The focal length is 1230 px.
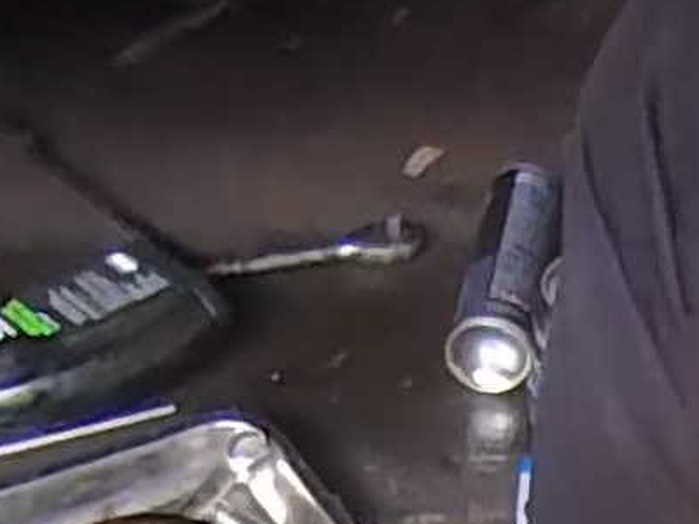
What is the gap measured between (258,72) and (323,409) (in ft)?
1.894

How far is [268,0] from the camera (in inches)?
56.03

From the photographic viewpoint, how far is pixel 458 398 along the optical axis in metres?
0.912

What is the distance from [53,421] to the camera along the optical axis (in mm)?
884

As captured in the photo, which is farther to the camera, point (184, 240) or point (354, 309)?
point (184, 240)

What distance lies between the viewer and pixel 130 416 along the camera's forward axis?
2.904ft

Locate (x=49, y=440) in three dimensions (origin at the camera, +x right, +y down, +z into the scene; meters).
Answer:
(-0.198, 0.122, 0.873)

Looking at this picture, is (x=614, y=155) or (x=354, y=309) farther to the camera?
(x=354, y=309)

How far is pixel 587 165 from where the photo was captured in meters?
0.390

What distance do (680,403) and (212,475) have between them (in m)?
0.506

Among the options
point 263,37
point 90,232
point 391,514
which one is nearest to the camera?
point 391,514

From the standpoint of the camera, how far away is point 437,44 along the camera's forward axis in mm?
1397

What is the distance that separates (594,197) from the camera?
0.381 metres

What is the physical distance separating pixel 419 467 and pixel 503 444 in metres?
0.063

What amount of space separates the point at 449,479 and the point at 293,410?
0.129 meters

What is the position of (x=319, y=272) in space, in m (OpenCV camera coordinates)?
(-0.022, 0.009, 1.025)

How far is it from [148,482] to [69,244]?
30.8 centimetres

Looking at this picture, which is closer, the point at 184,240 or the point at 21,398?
the point at 21,398

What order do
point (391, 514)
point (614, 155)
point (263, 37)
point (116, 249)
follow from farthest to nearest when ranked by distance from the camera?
point (263, 37), point (116, 249), point (391, 514), point (614, 155)

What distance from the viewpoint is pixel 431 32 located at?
1380 millimetres

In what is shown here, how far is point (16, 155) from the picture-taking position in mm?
1149

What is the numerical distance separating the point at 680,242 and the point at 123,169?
839mm

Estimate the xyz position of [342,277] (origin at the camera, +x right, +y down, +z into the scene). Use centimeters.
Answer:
(-0.4, 1.3, 102.0)
